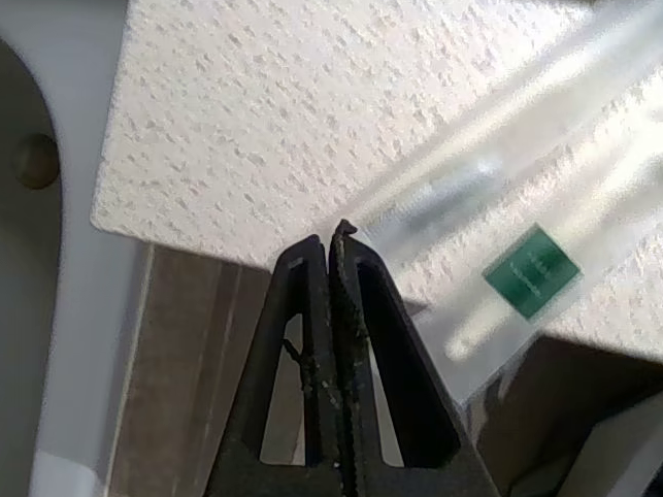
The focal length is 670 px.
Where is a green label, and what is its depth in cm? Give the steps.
Position in the image: (534, 269)
Endpoints: (504, 298), (559, 247)
Apparent size = √((559 − 504)² + (298 − 247)²) = 75 px
Physical size ≈ 2.8 cm
Distance from the camera = focal length × physical size / apparent size = 670 × 2.8 / 75 = 25.0 cm
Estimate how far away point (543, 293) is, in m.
0.258
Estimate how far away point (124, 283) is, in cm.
59.0
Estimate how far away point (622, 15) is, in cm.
24.8
